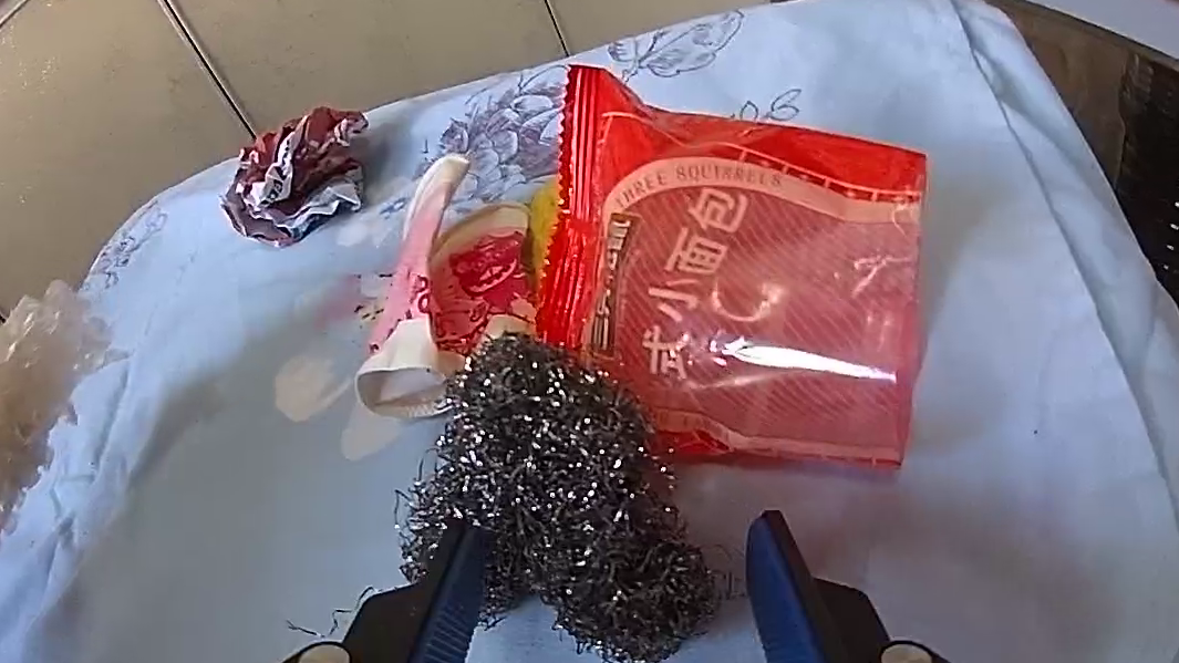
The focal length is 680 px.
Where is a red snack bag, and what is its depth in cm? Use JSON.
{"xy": [736, 268], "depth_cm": 12.7}
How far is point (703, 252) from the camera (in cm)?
12.8
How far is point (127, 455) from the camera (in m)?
0.234
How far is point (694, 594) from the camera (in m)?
0.121
